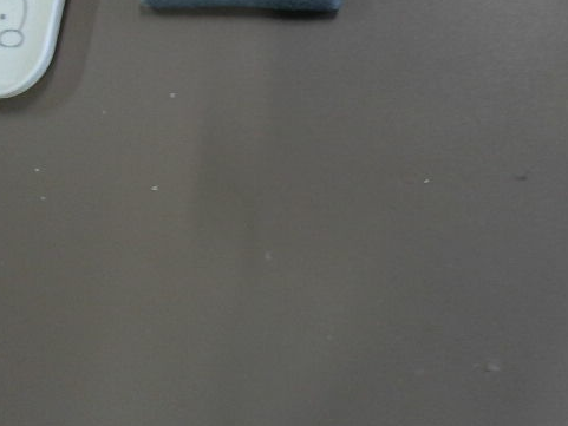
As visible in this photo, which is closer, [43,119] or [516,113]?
[516,113]

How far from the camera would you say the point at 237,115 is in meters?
0.312

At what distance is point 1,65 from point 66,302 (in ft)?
0.520

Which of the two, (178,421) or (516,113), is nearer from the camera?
(516,113)

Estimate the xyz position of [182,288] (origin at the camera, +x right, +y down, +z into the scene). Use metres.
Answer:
(-0.057, 0.042, 0.311)

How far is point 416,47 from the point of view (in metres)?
0.289

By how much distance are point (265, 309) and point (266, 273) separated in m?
0.019

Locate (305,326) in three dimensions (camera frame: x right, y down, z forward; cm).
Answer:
(1.1, 6.0, 29.1)

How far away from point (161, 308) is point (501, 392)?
18.4cm

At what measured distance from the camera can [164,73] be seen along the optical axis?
0.327 m

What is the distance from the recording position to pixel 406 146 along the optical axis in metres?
0.286

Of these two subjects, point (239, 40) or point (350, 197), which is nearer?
point (350, 197)

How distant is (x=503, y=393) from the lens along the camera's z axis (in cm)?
26.2

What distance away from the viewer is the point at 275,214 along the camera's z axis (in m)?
0.301

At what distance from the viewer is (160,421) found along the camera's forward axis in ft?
1.006

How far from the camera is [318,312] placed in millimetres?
290

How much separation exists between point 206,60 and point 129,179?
0.084 meters

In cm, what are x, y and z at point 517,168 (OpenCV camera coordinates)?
(11.8, -2.3, 27.0)

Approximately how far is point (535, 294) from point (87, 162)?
0.855 ft

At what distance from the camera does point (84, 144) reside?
1.102 feet

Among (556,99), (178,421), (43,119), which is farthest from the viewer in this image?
(43,119)

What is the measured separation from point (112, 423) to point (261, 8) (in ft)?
0.819

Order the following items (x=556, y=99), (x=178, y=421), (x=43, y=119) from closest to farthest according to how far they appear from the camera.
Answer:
(x=556, y=99) < (x=178, y=421) < (x=43, y=119)
